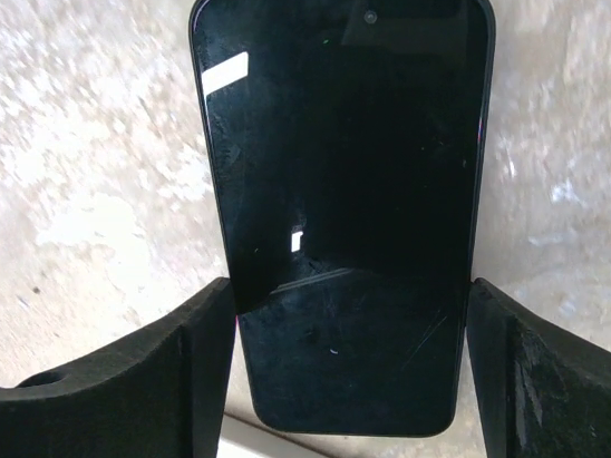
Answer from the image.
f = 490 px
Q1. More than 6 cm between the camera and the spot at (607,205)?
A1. yes

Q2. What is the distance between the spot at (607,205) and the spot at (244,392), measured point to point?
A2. 13.7 cm

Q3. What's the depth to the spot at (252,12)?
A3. 11.6 cm

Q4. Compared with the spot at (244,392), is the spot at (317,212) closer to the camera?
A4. yes

